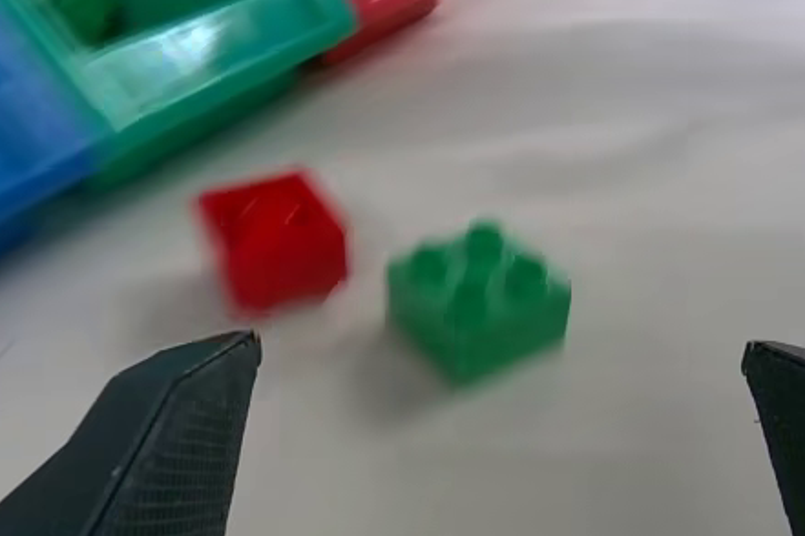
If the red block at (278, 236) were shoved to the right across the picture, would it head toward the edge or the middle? the middle
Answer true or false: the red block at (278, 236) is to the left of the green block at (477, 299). true
